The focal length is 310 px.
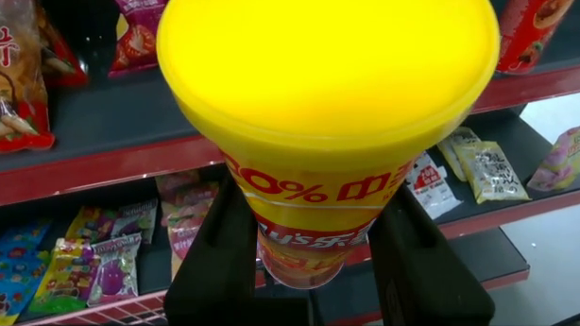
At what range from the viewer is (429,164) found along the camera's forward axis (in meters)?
0.793

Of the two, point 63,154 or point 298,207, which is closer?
point 298,207

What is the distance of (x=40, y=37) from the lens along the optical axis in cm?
43.4

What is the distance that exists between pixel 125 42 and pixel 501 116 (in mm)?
1034

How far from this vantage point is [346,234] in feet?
0.269

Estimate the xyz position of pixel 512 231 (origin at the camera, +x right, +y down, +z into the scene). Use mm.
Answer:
(966, 300, 1331)

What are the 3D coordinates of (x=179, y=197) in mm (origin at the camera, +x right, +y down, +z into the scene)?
(-290, 90, 799)

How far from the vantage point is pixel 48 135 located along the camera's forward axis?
0.362 metres

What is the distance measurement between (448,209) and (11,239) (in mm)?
1077

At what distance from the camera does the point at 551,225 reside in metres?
1.363

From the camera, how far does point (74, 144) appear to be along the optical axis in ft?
1.178

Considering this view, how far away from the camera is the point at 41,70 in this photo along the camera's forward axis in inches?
15.99

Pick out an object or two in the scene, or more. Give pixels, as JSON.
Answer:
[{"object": "yellow-lidded red can", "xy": [324, 94]}]

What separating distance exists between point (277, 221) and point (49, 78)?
1.765ft

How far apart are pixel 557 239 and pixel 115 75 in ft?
5.658

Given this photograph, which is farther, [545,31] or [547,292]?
[547,292]

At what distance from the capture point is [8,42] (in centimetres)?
36.7

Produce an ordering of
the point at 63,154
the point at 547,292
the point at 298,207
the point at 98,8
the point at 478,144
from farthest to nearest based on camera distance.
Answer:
the point at 547,292, the point at 478,144, the point at 98,8, the point at 63,154, the point at 298,207
